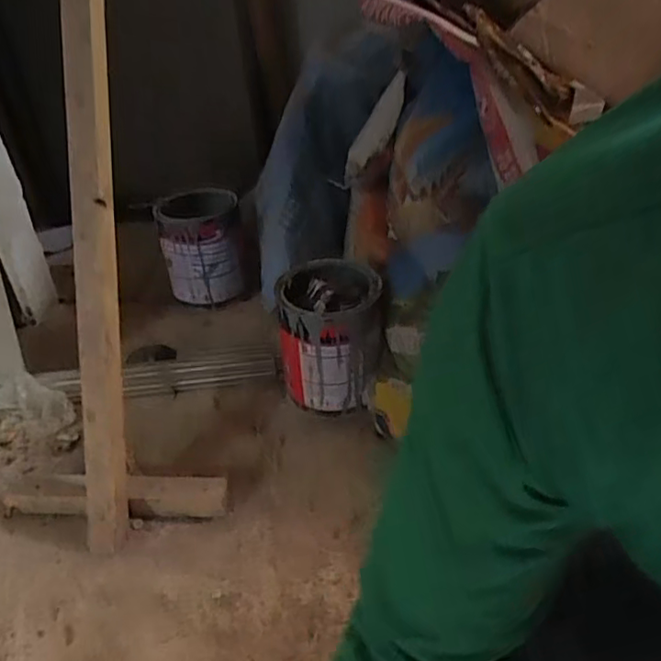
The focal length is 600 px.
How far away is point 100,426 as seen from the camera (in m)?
0.754

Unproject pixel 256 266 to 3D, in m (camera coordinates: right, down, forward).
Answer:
(-0.152, -0.131, 1.243)

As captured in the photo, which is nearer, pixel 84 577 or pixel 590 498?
pixel 590 498

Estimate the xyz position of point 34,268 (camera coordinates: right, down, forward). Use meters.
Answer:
(-0.578, -0.121, 1.179)

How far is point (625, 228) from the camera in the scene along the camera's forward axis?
208mm

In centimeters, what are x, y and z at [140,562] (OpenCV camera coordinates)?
(-24.2, 29.5, 76.9)

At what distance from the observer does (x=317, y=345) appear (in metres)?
0.889

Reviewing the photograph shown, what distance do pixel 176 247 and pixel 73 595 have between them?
644mm

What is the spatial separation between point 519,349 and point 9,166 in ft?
3.673

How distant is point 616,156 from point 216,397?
2.911 feet

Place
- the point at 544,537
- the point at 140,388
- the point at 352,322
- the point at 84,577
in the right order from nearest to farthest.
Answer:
the point at 544,537
the point at 84,577
the point at 352,322
the point at 140,388

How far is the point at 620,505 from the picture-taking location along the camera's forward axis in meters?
0.249

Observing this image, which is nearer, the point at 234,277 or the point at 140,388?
the point at 140,388

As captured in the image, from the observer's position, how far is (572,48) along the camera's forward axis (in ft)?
2.374

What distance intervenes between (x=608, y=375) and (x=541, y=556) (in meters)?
0.116

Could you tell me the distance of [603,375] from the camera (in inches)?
8.70

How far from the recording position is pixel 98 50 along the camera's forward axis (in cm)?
66.8

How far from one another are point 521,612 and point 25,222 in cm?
113.4

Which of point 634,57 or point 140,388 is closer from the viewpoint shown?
point 634,57

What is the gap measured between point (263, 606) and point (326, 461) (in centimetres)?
24.7

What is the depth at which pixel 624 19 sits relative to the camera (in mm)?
708

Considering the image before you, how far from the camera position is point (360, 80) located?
106.0 cm

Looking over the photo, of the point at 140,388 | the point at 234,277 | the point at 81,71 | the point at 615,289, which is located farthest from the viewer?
the point at 234,277
